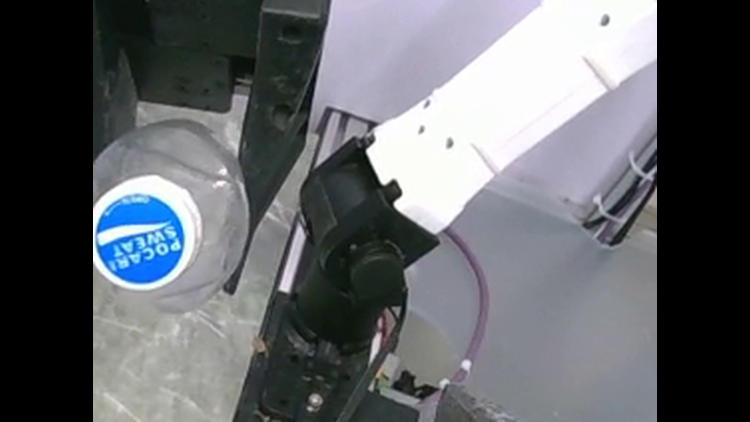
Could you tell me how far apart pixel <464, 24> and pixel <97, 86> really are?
53.8 cm

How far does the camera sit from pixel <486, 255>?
73.5 cm

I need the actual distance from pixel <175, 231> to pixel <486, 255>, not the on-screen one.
55.4 cm

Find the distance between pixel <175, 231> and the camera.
20.4 cm

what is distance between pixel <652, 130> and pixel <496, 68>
35.8 cm

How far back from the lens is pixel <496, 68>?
47.1 cm

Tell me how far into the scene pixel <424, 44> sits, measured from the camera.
77.3 cm

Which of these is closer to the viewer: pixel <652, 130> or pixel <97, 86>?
pixel <97, 86>

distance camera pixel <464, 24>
75.8 cm

